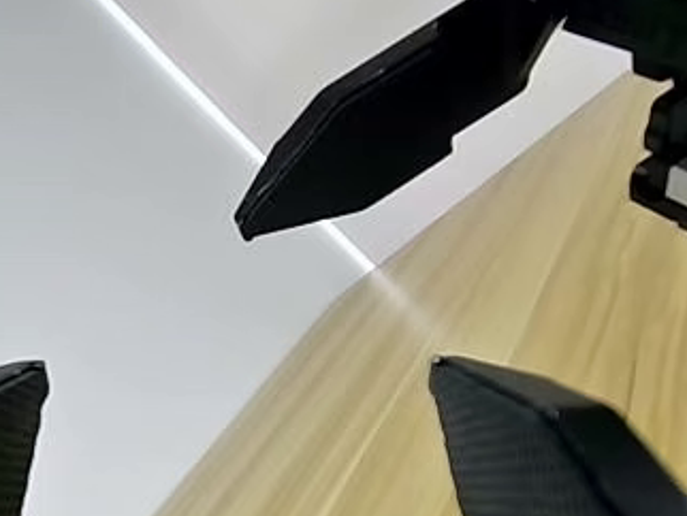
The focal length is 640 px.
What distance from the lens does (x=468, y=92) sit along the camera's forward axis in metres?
0.163

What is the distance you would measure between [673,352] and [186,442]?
613 millimetres

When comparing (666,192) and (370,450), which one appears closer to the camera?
(666,192)

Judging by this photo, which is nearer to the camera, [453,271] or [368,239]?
[453,271]

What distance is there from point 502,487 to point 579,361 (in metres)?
0.279

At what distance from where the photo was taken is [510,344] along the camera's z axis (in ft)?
1.366

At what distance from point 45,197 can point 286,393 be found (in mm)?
409

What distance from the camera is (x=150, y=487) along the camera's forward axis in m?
0.728

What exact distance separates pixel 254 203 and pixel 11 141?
0.788 meters

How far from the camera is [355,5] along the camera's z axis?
853mm

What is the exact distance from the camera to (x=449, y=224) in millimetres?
824

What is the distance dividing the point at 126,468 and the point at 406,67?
69.1 centimetres

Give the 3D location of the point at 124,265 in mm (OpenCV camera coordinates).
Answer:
(-291, 9, 829)

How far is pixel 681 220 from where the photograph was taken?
0.474 feet

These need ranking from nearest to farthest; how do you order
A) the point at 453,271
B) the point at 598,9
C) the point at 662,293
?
the point at 598,9 → the point at 662,293 → the point at 453,271

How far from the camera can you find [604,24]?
140mm

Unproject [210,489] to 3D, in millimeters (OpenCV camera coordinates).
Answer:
(-135, 238, 637)

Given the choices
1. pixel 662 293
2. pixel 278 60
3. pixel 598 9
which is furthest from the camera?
pixel 278 60

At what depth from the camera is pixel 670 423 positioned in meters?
0.262

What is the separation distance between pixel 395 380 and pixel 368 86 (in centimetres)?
38.3

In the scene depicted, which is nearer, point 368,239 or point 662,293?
point 662,293

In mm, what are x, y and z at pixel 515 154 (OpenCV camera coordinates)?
(205, -125, 862)

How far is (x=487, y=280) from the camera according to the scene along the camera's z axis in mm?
546
